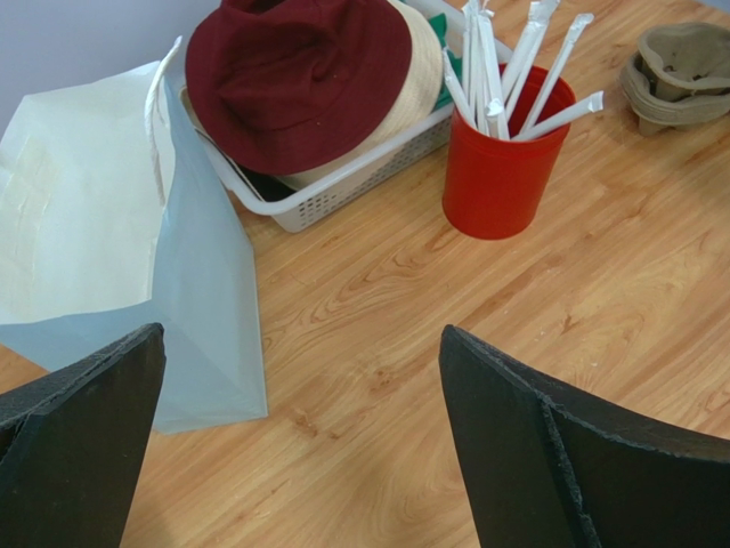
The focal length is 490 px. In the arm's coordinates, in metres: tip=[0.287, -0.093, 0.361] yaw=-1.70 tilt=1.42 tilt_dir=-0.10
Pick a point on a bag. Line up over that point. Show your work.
Bag: at (112, 250)
Spot straight below the gripper: (376, 495)
Gap right in the image ≈ -0.239 m
Gap up in the image ≈ 0.211 m
Image right, in the arm's axes = (cos(yaw), sin(yaw)) = (cos(-1.70), sin(-1.70)) = (-0.129, -0.992)
Image up, in the arm's axes = (-sin(yaw), cos(yaw)) = (0.992, -0.129)
Move = gap right × image right + gap up × image up = -0.239 × (-0.129, -0.992) + 0.211 × (0.992, -0.129) = (0.240, 0.210) m
Goal = tip + move = (0.287, -0.093) + (0.240, 0.210) = (0.527, 0.117) m
Distance to move = √(0.240² + 0.210²) = 0.319 m
Lined up already (within 0.02 m)? 0.319 ≥ 0.02, so no
